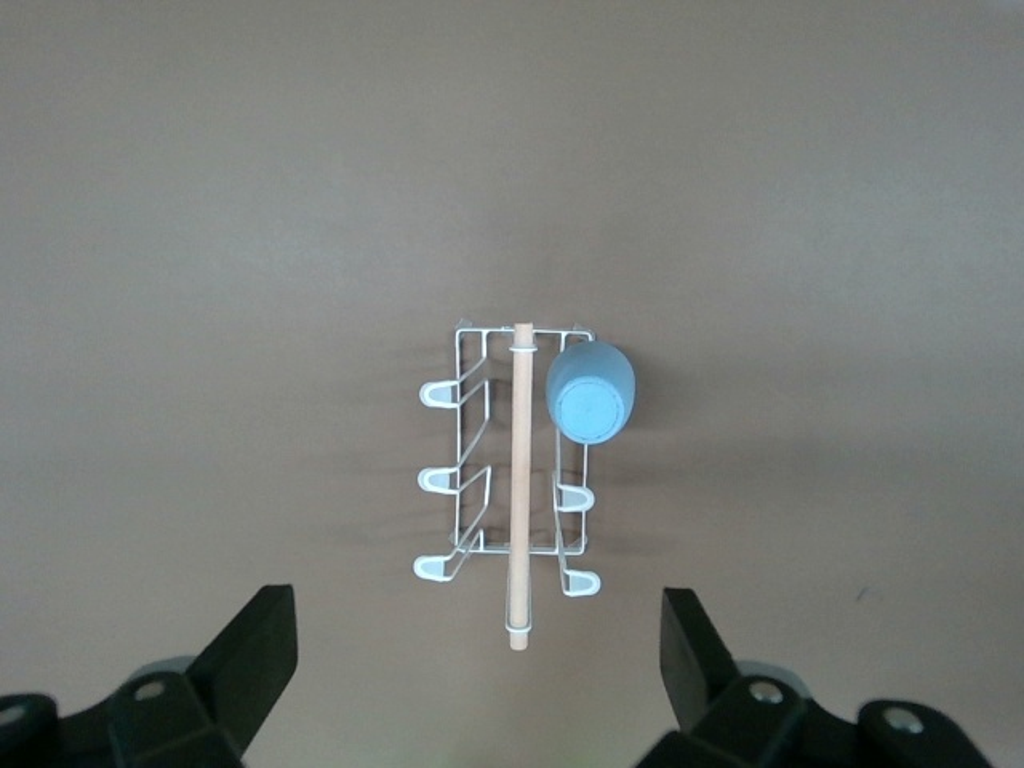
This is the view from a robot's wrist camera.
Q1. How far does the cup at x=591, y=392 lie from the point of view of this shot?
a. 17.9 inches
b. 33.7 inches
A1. a

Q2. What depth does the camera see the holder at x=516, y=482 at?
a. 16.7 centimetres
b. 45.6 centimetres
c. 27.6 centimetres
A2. b

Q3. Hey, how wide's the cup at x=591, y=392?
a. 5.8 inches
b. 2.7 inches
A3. b

